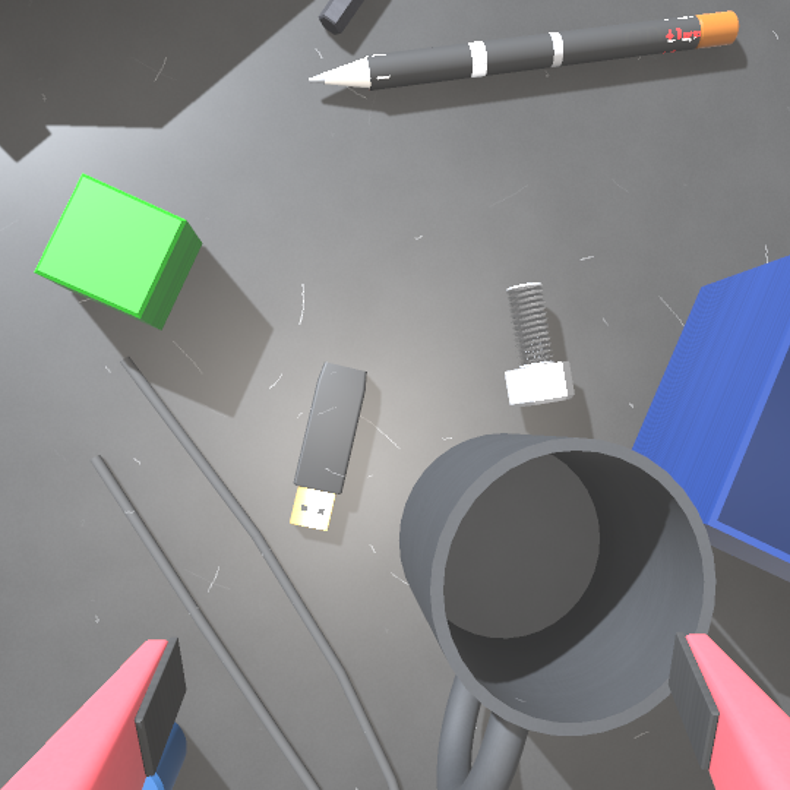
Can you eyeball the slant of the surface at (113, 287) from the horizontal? 0°
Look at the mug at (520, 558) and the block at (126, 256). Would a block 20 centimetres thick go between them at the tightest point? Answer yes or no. no
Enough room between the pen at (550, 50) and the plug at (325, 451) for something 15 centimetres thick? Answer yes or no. no
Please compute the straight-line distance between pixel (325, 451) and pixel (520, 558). 7 centimetres
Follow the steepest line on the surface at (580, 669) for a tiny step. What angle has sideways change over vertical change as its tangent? 0°
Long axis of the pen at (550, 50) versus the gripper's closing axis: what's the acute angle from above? 11°
